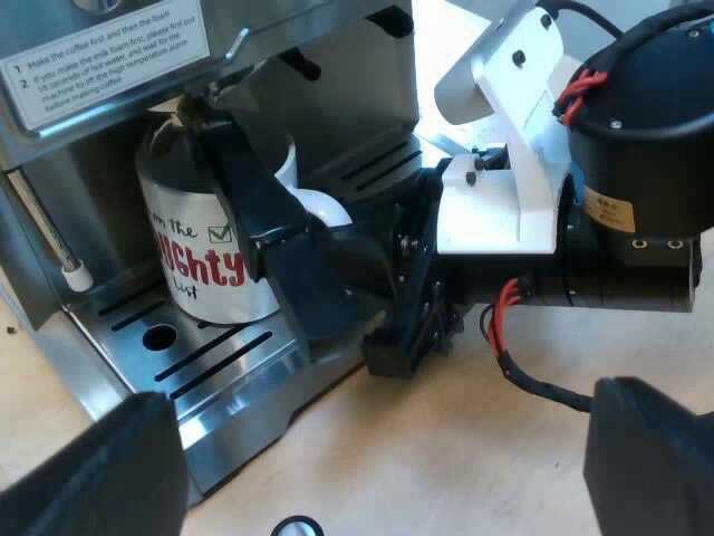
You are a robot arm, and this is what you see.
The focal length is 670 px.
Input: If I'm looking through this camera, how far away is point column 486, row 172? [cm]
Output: The camera is separated from point column 486, row 172 by 30.2 cm.
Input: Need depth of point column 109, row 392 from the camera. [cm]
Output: The camera sees point column 109, row 392 at a depth of 36.5 cm.
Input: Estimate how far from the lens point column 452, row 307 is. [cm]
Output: In camera coordinates, point column 452, row 307 has a depth of 30.8 cm.
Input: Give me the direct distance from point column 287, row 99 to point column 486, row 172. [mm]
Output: The direct distance between point column 287, row 99 and point column 486, row 172 works out to 181 mm.
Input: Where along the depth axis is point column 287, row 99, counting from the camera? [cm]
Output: Point column 287, row 99 is at a depth of 43.3 cm.
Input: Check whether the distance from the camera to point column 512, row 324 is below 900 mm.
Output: yes
